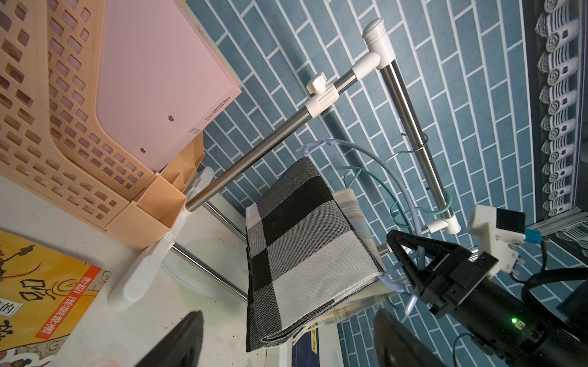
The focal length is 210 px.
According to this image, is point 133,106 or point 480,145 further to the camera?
point 480,145

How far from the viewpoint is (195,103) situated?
0.985 feet

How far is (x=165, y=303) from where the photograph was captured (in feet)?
1.21

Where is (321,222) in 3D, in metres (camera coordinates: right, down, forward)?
(0.060, 0.043, 0.366)

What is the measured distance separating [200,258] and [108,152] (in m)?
0.26

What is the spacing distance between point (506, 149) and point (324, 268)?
680 mm

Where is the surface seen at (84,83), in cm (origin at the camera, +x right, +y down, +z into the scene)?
(-28.2, -14.8, 28.6)

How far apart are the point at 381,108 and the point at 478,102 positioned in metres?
0.24

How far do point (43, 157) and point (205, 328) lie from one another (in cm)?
36.2

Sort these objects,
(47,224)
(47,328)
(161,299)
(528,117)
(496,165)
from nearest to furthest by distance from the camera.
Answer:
(47,328), (47,224), (161,299), (528,117), (496,165)

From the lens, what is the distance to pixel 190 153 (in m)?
0.53

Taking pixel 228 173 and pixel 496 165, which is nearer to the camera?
pixel 228 173

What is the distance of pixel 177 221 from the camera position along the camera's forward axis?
42.1 centimetres

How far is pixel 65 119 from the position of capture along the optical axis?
1.016ft

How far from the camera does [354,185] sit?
0.68 m

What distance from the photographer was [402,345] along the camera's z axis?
6.8cm

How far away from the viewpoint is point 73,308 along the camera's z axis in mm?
253
